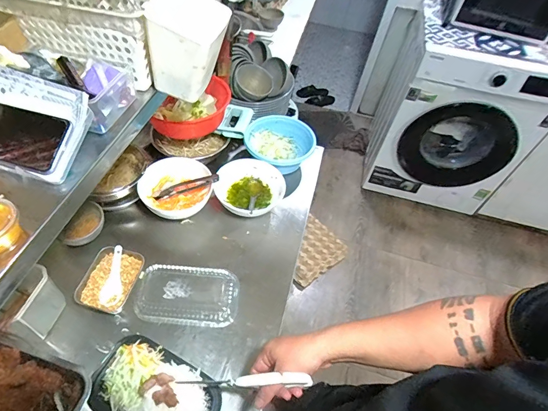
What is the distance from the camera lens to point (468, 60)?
146.1 cm

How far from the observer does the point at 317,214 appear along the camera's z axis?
83.32 inches

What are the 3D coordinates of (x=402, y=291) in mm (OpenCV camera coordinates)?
(614, 416, 1763)

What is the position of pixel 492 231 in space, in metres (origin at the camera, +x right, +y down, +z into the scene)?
(1.200, 0.141, 2.059)

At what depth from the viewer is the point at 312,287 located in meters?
1.706

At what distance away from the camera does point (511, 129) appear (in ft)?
5.382

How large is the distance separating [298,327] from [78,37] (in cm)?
143.0

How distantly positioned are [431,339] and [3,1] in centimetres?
73.3

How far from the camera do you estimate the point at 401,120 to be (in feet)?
5.727

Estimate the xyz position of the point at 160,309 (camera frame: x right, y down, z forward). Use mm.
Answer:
(-231, 211, 693)

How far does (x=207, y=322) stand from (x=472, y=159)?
5.435 feet

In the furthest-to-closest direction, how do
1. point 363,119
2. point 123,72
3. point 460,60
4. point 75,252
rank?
point 363,119
point 460,60
point 75,252
point 123,72

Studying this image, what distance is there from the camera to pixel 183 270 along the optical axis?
2.432ft

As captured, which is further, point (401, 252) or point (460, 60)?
point (401, 252)

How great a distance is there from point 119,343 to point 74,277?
11.19 inches

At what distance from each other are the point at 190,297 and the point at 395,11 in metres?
2.041

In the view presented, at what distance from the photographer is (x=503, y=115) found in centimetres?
159.9

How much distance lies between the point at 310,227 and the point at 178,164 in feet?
3.659

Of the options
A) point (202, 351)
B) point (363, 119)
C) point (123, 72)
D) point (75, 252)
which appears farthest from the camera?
point (363, 119)

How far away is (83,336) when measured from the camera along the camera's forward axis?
2.182 ft

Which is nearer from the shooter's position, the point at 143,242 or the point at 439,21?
the point at 143,242

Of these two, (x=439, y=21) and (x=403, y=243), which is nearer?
(x=439, y=21)

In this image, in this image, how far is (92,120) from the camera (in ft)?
1.523
